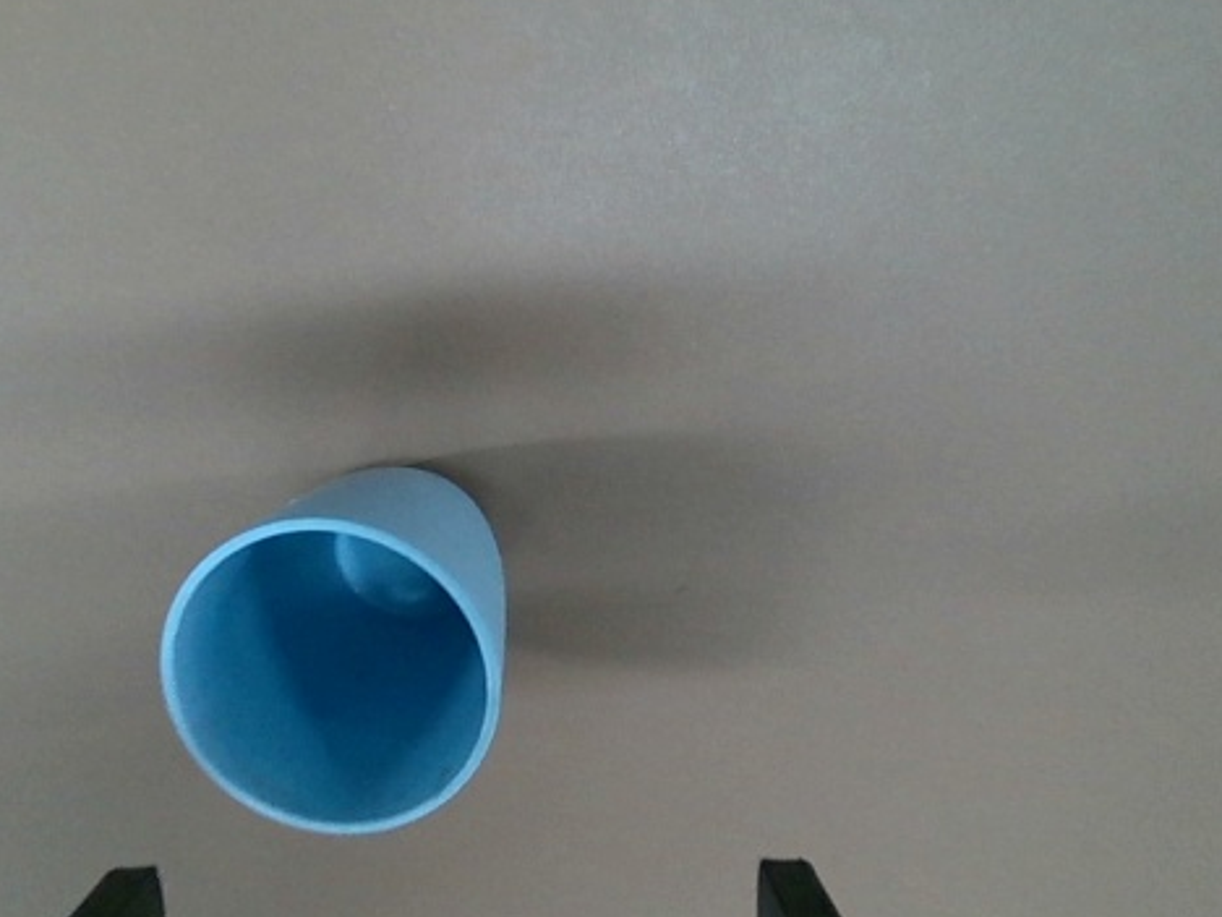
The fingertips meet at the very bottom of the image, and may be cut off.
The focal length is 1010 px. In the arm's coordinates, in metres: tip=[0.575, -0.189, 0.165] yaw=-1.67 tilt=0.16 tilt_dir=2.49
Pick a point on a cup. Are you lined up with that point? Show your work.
Cup: at (332, 641)
Spot straight below the gripper: (536, 558)
Error right in the picture ≈ -0.062 m
Error up in the picture ≈ -0.018 m
Picture right, in the arm's axes = (cos(yaw), sin(yaw)) = (cos(-1.67), sin(-1.67)) = (-0.099, -0.995)
Picture up, in the arm's axes = (-sin(yaw), cos(yaw)) = (0.995, -0.099)
Move = error right × picture right + error up × picture up = -0.062 × (-0.099, -0.995) + (-0.018) × (0.995, -0.099) = (-0.012, 0.063) m
New position = tip + move = (0.575, -0.189) + (-0.012, 0.063) = (0.563, -0.126) m
Distance to move = √((-0.012)² + 0.063²) = 0.064 m
Lined up (within 0.02 m)? 0.064 ≥ 0.02, so no
